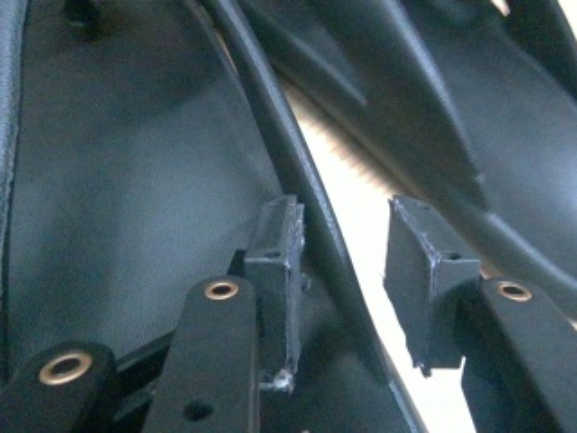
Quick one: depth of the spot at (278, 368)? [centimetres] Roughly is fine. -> 8 centimetres.
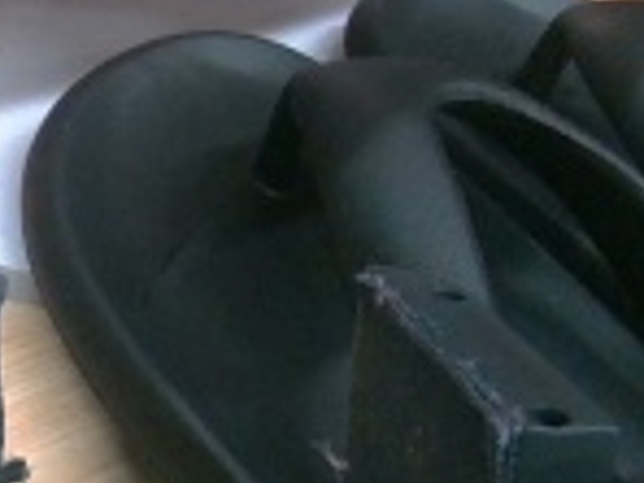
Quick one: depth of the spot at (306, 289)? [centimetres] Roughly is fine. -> 22 centimetres.
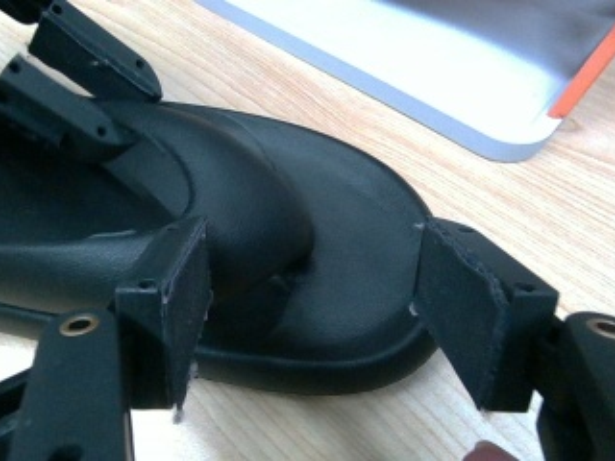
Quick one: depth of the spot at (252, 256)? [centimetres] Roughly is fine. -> 11 centimetres.
